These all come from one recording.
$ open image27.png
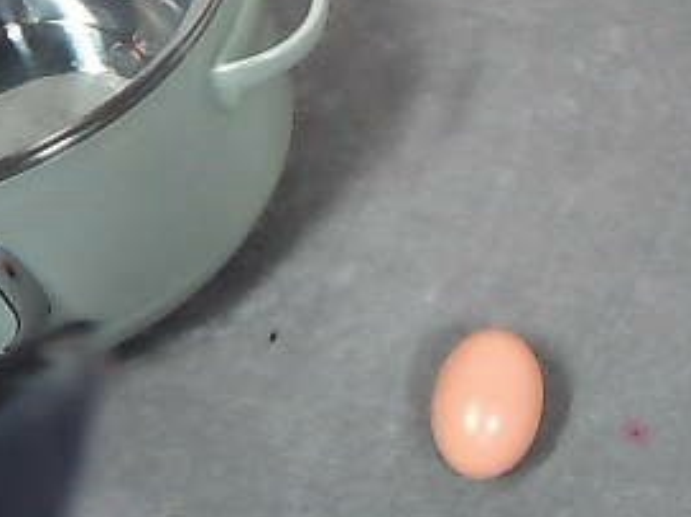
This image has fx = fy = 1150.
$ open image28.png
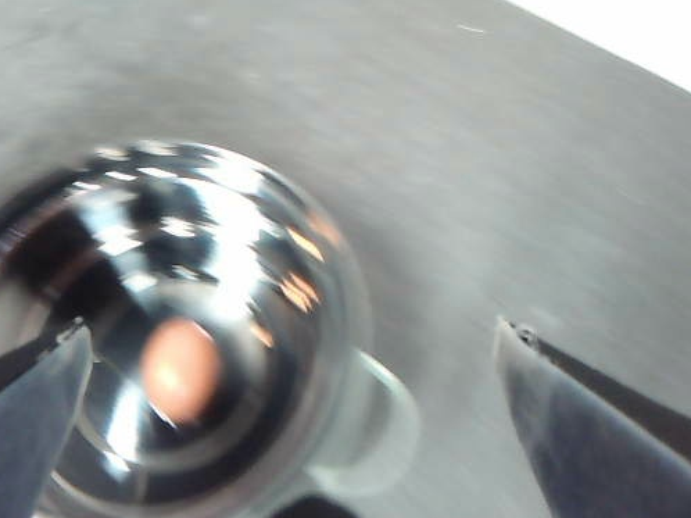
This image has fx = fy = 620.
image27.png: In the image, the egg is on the right.
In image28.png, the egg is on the left.
